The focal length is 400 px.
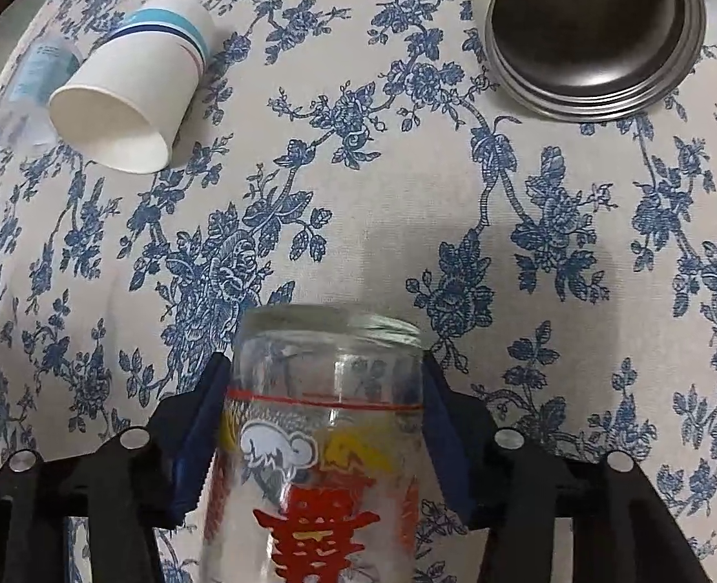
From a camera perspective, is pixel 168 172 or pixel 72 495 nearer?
pixel 72 495

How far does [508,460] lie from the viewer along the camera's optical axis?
7.4 centimetres

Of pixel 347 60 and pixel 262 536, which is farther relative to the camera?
pixel 347 60

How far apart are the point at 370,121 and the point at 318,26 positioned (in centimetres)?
7.5

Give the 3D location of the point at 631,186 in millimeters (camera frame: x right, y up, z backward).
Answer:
(111, 39, -128)

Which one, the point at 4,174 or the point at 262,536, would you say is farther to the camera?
the point at 4,174

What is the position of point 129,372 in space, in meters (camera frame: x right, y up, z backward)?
(-0.103, -0.039, -0.157)

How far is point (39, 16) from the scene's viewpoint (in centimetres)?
31.2

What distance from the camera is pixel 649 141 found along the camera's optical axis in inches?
5.11

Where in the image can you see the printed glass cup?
(317, 480)

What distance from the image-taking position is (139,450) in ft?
0.229

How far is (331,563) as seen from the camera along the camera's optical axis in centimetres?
7.3

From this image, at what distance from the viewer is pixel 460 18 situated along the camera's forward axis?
0.526 feet

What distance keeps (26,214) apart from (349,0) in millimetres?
256

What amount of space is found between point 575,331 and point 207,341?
14.0cm

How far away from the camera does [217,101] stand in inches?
7.08

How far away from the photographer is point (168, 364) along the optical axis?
0.506 feet

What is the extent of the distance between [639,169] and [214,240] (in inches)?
7.23
